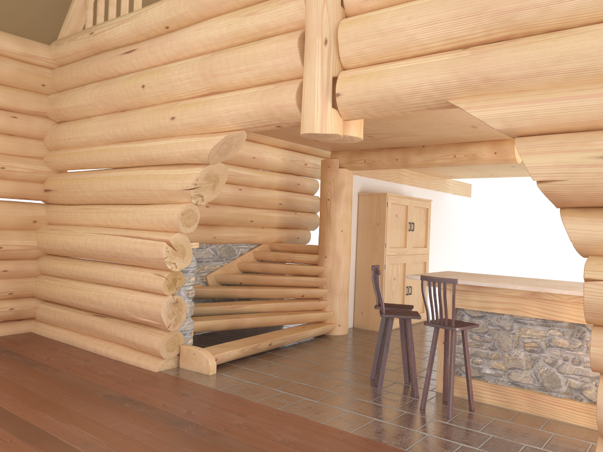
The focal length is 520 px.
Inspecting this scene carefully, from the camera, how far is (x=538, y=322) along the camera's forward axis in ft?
17.0

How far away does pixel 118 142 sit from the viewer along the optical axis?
6932 mm

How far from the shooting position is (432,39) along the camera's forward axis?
4.15 meters

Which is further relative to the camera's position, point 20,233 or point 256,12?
point 20,233

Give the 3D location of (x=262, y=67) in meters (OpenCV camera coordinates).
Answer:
(-0.39, -1.59, 5.25)

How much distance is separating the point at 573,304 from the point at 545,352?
573 millimetres

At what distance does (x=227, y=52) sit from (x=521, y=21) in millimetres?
2998

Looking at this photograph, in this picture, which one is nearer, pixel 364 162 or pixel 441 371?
pixel 441 371

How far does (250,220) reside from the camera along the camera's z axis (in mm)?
8887

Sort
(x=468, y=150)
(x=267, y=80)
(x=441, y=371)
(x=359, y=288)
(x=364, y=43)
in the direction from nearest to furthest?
(x=364, y=43) < (x=267, y=80) < (x=441, y=371) < (x=468, y=150) < (x=359, y=288)

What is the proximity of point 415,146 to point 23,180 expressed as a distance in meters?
5.90

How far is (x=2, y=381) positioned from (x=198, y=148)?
3.22 metres

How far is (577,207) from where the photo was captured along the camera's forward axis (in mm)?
3600

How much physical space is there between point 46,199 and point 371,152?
5134 mm

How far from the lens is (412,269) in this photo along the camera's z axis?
9.91m

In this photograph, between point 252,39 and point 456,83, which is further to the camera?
point 252,39

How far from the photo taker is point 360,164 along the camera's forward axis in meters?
8.42

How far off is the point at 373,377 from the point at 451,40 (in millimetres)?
3831

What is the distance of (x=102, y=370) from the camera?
19.8 ft

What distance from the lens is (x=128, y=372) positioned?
236 inches

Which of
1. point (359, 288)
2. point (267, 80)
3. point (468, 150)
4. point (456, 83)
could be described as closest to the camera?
point (456, 83)

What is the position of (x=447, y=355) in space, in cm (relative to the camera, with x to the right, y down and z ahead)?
(150, 133, 534)

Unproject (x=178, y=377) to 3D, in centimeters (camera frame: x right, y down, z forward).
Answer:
(-138, 171, 588)
